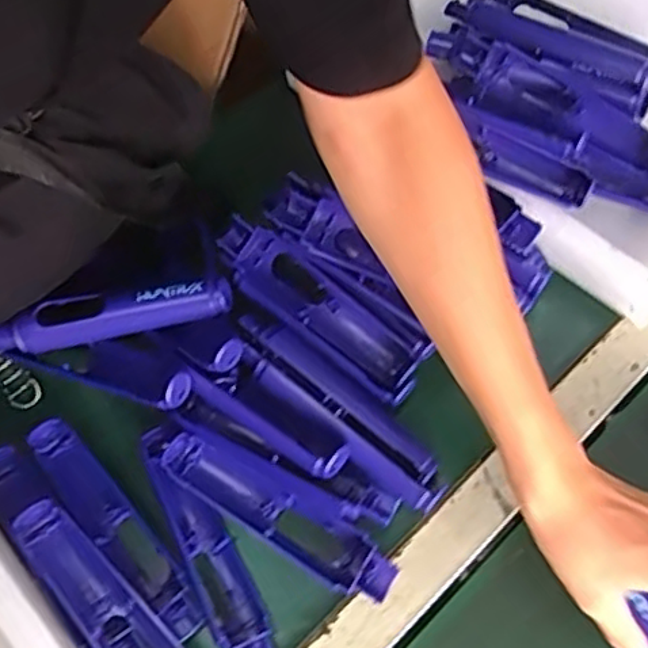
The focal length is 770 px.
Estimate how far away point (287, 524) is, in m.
0.508
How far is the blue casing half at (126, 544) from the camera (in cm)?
52.1
